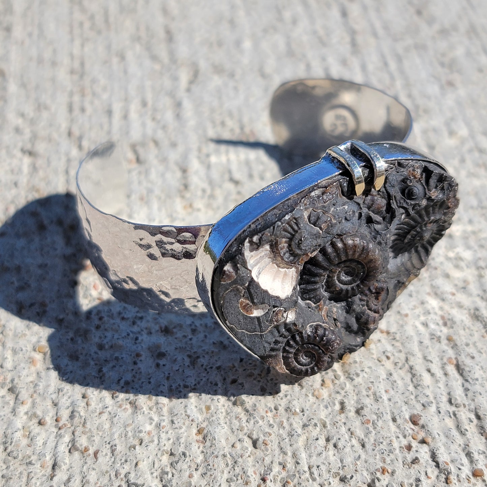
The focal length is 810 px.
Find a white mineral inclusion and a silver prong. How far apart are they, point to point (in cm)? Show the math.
White mineral inclusion: pixel (270, 271), depth ~ 14.0 cm
Silver prong: pixel (374, 161), depth ~ 14.2 cm
Difference in the image plane ~ 2.7 cm
Depth difference = 14.2 - 14.0 = 0.2 cm
Distance = sqrt(difference in the image plane**2 + depth difference**2) = sqrt(2.7**2 + 0.2**2) = 2.7 cm
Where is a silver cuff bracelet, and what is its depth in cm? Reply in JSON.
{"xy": [293, 231], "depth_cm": 13.8}
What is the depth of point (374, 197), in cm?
14.5
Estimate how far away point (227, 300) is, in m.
0.140
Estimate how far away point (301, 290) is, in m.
0.148
